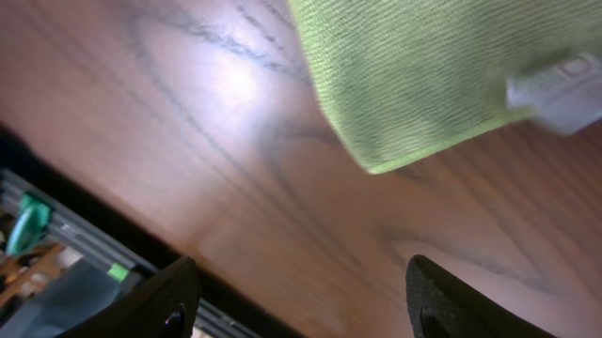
Query: Someone sees this photo directly on a screen. Which half, left or right, should they look at to find the part of the cloth near (412, 59)?
Result: Right.
Query: If the white tag near (561, 92) were pushed to the left in the image, would it end up nearer the photo's centre?
Result: Yes.
Query: If you swept your gaze across the photo from one side edge to the other, which edge, right or left, should you start from to reach the white tag near (561, 92) as early as possible?
Result: Right.
Query: Suppose the picture is rotated 270 degrees counterclockwise. Is the cloth near (412, 59) then in the top or bottom half?
Result: Bottom.
